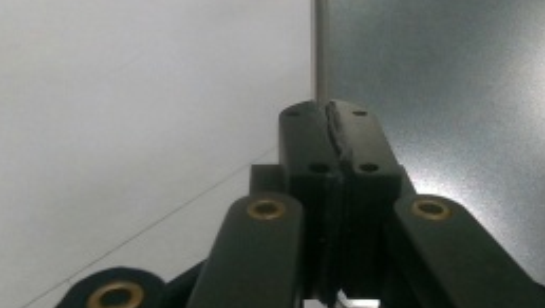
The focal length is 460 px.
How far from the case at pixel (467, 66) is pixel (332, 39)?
4.9 cm
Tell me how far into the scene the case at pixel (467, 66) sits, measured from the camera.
16.1 cm
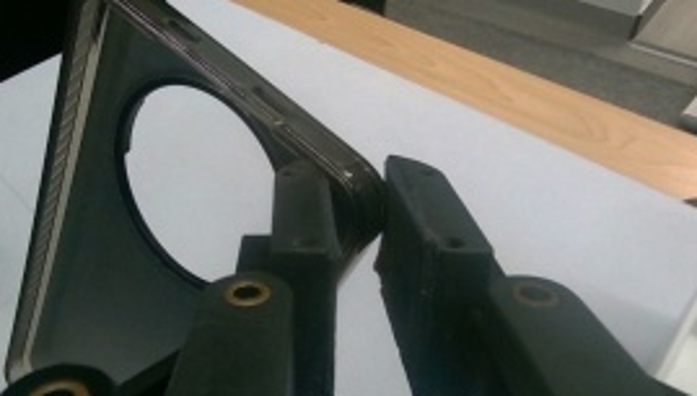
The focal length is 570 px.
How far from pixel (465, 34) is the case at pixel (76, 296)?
172.0 cm
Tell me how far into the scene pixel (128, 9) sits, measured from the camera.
10.8 cm
